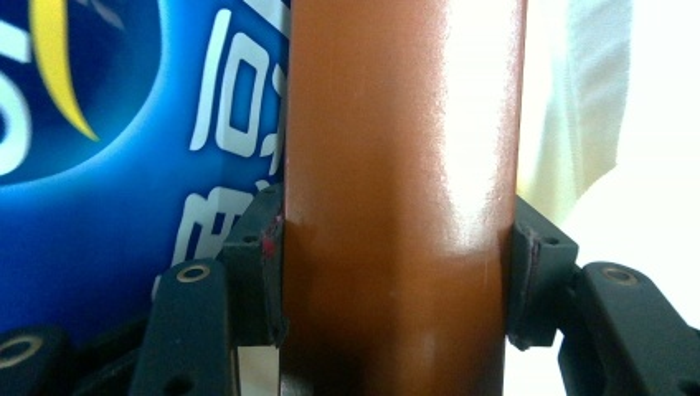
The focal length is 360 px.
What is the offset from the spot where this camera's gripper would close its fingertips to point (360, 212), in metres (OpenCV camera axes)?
(-0.007, -0.004, -0.034)

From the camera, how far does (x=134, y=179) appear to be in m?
0.07

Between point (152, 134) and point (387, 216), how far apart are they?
0.05 meters

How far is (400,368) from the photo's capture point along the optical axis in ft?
0.26

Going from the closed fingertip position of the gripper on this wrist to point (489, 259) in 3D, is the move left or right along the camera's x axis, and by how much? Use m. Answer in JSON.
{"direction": "right", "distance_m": 0.021}

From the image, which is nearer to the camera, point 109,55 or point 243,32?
point 109,55

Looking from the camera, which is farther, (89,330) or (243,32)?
(243,32)

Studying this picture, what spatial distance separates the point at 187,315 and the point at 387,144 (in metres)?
0.05

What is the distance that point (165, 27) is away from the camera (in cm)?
7.7

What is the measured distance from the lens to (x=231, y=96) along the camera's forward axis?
0.10 m

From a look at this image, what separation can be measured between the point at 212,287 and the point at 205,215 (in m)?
0.03

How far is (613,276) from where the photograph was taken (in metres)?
0.07

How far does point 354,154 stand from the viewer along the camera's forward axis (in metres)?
0.08

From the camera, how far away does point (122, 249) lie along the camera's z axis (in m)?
0.07

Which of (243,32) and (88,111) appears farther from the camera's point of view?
(243,32)

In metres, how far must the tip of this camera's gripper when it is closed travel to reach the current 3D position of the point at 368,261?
0.04

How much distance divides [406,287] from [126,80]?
0.237 feet

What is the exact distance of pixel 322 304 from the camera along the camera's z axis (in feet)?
0.27

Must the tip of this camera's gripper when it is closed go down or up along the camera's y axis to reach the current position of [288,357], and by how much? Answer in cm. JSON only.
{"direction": "down", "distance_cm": 3.1}

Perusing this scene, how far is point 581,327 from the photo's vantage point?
6.9 centimetres

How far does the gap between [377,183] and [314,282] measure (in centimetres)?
2.7

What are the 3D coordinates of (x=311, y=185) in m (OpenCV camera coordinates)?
(-0.009, -0.003, 0.083)

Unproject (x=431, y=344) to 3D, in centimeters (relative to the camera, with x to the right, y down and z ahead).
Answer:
(1.8, 3.2, 7.8)

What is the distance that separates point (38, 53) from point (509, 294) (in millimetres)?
102

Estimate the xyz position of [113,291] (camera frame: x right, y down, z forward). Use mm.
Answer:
(-50, 20, 75)
